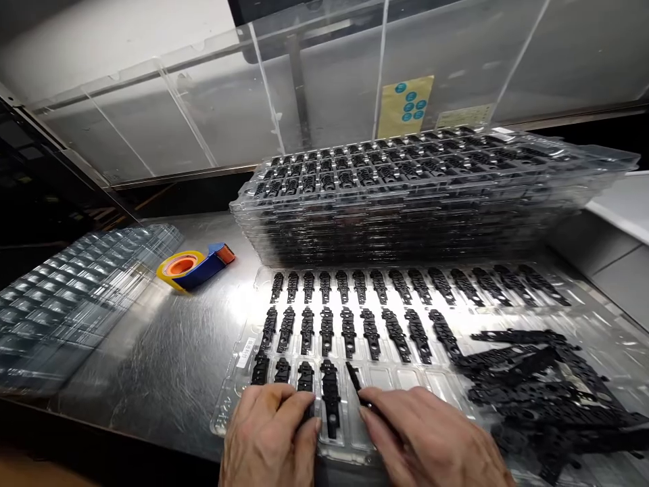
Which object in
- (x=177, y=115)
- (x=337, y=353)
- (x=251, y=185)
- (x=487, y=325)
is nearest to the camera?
(x=337, y=353)

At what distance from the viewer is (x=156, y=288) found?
457mm

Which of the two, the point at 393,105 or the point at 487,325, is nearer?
the point at 487,325

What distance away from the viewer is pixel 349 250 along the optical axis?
0.435 metres

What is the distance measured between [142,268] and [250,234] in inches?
11.76

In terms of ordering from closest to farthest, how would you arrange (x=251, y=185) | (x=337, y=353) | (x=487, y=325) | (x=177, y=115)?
(x=337, y=353), (x=487, y=325), (x=251, y=185), (x=177, y=115)

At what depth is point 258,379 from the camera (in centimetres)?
26.7

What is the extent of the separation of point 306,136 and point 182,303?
59.9 centimetres

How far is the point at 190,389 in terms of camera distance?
0.858ft

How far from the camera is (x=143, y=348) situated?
30.7 cm

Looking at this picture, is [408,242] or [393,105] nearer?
[408,242]

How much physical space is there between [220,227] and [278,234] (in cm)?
32.0

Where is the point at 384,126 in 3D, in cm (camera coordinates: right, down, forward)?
(12.8, -34.9, 53.1)

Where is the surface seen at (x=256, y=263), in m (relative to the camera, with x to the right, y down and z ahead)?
(-0.158, 0.061, 0.471)

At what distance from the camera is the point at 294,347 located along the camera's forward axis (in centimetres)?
30.8

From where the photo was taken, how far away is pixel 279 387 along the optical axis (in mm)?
223

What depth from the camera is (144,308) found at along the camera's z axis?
1.352 ft

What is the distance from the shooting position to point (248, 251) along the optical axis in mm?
506

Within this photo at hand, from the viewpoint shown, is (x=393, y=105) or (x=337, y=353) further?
(x=393, y=105)

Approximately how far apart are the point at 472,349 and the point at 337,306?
0.172m

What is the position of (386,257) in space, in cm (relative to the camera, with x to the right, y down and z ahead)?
(11.1, 3.4, 44.3)

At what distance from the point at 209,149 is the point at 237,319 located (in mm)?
571

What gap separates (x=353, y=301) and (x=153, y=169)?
753 mm
